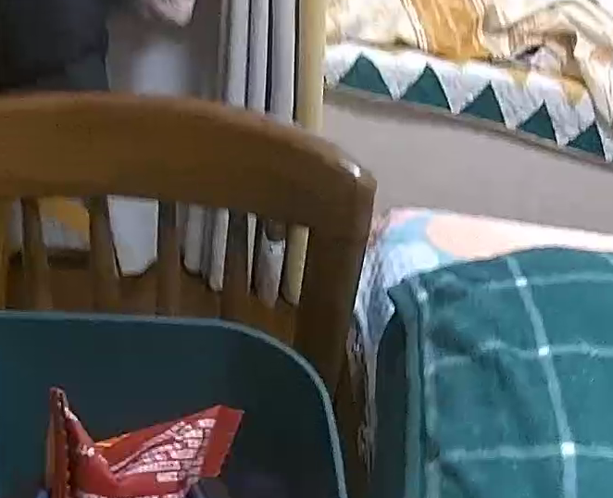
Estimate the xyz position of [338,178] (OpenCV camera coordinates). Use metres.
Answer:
(0.022, -0.047, 0.455)

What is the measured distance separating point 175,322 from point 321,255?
183mm

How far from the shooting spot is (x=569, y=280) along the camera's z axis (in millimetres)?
603

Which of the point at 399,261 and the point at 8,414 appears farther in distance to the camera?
the point at 399,261

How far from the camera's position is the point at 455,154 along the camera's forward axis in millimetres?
1561

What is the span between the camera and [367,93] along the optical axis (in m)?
1.462

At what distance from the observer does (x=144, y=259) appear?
1536 millimetres

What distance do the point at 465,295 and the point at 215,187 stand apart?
257 millimetres

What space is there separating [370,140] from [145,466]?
1.436m

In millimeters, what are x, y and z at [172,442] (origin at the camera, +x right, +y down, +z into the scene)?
(-27, 40, 136)

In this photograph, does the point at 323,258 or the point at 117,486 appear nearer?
the point at 117,486

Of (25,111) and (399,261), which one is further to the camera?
(399,261)

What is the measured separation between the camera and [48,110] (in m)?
0.452

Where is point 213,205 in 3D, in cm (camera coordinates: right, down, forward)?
(-6.5, -3.0, 48.2)

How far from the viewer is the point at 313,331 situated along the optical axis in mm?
521

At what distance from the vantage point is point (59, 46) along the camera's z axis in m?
0.763

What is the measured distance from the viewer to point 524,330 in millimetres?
551

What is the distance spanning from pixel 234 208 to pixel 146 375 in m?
0.178

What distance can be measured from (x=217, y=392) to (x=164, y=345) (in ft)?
0.118

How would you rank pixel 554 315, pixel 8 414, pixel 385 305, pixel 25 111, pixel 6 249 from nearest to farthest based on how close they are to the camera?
pixel 8 414, pixel 25 111, pixel 554 315, pixel 385 305, pixel 6 249

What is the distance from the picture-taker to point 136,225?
1.471 metres

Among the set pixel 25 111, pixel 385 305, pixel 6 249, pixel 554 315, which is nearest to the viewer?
pixel 25 111

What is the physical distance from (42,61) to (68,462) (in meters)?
0.740
